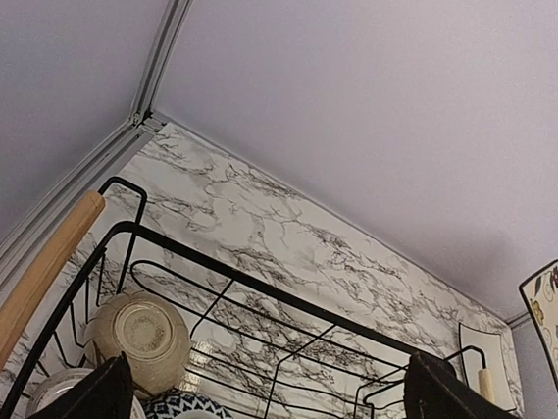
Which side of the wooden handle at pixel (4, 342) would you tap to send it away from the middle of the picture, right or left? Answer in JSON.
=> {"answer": "right"}
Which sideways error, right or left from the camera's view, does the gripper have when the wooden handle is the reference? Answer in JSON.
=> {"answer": "right"}
